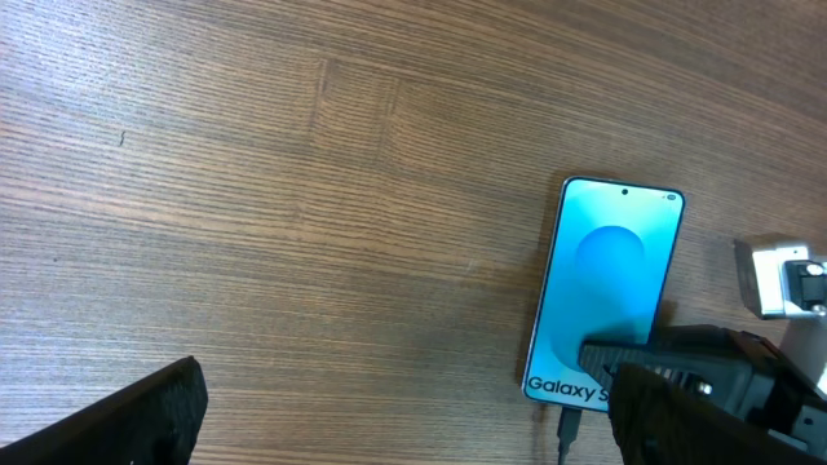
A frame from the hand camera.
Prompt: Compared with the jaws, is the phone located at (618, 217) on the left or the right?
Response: Right.

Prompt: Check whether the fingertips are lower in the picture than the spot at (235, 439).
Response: No.

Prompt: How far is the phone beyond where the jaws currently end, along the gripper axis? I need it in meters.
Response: 0.143 m.

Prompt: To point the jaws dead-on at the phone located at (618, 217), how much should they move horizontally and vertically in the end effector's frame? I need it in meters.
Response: Right: 0.114 m / down: 0.022 m.

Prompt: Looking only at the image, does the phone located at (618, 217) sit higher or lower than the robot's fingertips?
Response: Higher.

